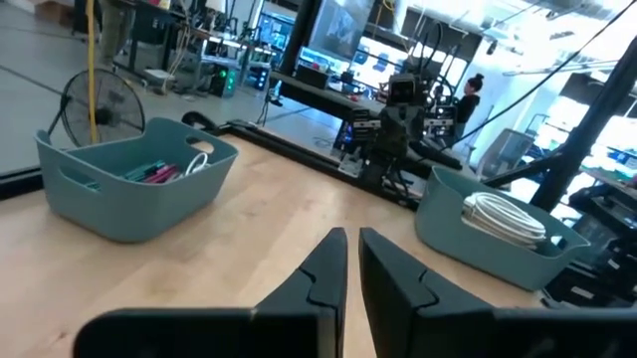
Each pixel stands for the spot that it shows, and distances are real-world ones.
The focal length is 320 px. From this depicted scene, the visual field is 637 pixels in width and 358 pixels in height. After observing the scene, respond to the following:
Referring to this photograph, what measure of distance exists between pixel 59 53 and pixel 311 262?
15.790 feet

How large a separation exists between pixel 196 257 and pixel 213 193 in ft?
0.387

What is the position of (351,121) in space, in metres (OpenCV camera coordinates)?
(0.056, -0.110, 0.588)

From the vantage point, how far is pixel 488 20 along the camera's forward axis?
13.116 ft

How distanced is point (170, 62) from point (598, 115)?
3.962 meters

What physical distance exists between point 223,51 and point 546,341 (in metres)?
4.281

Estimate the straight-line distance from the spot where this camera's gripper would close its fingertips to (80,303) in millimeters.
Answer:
251

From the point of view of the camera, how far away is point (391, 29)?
3.639m

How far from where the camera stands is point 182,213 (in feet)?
1.239

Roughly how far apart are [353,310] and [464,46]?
4.407m

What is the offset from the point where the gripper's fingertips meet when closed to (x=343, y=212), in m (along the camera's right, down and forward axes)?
(0.030, 0.034, 0.463)

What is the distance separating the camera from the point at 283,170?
2.134 ft

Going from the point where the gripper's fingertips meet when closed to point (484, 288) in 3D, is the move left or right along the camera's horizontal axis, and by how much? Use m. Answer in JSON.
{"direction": "right", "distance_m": 0.246}

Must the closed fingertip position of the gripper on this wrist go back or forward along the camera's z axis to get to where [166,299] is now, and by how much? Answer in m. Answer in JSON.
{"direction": "forward", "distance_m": 0.168}

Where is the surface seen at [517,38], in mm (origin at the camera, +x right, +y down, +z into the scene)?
(2425, -1784, 3946)

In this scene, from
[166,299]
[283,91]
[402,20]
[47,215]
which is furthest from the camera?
[402,20]

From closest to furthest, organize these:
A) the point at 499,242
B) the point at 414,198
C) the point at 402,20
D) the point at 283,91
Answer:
the point at 499,242 < the point at 414,198 < the point at 283,91 < the point at 402,20

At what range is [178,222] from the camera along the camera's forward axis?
0.378m

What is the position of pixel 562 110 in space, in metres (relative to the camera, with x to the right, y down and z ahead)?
(2.777, -0.821, 3.662)

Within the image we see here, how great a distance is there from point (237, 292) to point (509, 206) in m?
0.594

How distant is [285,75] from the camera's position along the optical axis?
1154 millimetres

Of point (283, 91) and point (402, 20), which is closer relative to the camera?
point (283, 91)

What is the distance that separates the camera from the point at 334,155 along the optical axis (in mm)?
850

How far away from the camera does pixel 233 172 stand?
1.826 feet

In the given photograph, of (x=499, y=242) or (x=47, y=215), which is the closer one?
(x=47, y=215)

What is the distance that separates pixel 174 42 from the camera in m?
3.572
